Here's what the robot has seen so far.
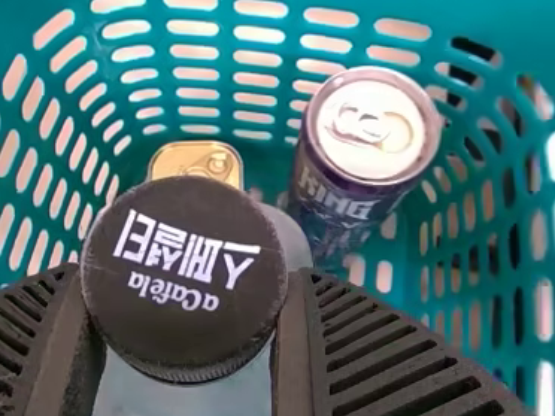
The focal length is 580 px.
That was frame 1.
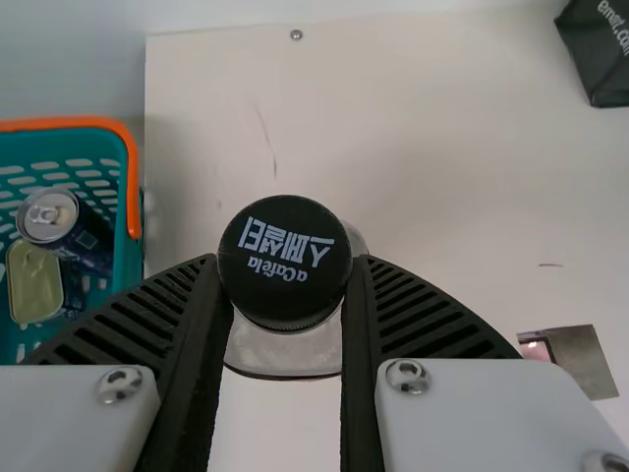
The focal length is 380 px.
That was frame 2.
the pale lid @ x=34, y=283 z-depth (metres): 0.42
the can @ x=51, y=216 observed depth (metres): 0.34
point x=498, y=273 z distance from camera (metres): 0.35
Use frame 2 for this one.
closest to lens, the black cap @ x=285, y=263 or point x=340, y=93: black cap @ x=285, y=263
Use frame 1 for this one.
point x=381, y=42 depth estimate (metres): 0.29
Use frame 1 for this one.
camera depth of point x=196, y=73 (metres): 0.33
